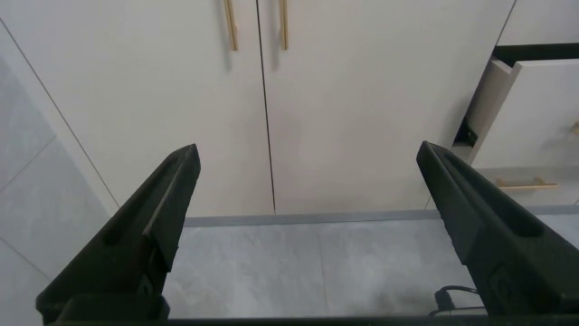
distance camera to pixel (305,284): 78.4 centimeters.
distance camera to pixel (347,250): 85.4 centimeters.
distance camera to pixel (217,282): 79.7 centimeters.
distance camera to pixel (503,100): 49.8 centimeters.
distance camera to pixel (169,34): 48.2 centimeters.
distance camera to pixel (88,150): 63.6 centimeters.
